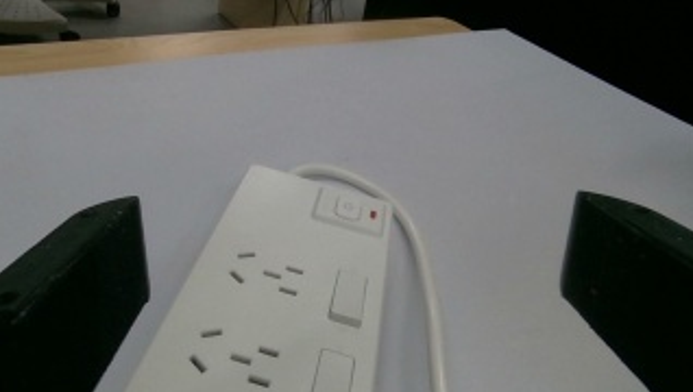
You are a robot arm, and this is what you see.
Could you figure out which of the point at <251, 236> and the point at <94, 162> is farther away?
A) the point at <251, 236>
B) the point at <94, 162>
B)
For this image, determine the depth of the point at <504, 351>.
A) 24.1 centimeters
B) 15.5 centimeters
A)
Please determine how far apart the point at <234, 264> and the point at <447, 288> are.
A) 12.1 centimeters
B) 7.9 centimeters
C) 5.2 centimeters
A)
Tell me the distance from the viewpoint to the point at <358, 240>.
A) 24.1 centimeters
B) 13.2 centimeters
A)
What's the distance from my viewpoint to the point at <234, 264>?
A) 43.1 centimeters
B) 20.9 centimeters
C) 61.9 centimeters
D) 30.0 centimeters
B)
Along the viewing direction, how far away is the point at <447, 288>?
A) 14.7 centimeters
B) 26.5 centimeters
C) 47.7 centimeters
B)
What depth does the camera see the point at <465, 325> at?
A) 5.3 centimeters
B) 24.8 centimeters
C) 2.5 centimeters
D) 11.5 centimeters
B)
